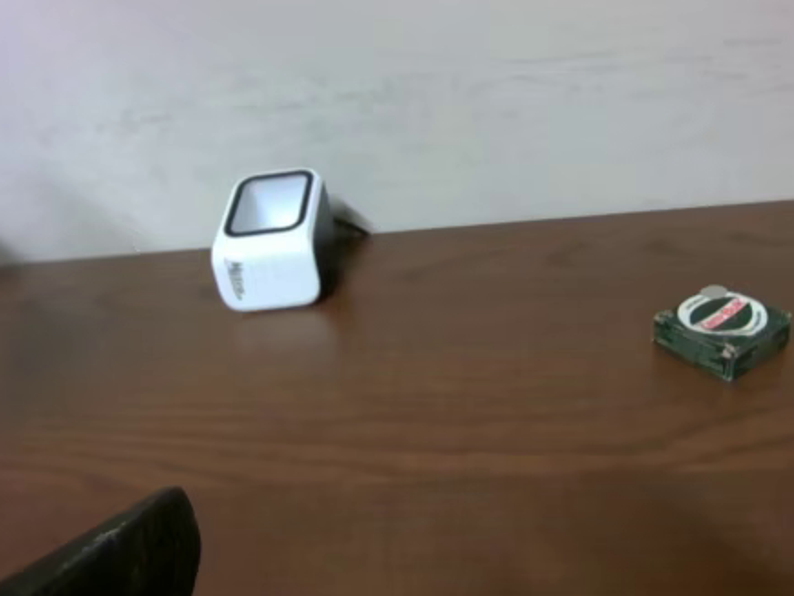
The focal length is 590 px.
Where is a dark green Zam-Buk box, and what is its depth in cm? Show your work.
Location: (722, 332)
Opposite edges: (669, 310), (773, 353)
Size in pixels = √((773 − 669)² + (353 − 310)²) = 113 px
Real size ≈ 7.0 cm
Distance from the camera = focal length × real size ÷ size in pixels = 590 × 7.0 ÷ 113 = 36.5 cm
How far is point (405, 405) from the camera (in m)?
0.385
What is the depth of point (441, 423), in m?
0.367
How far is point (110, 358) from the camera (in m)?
0.483
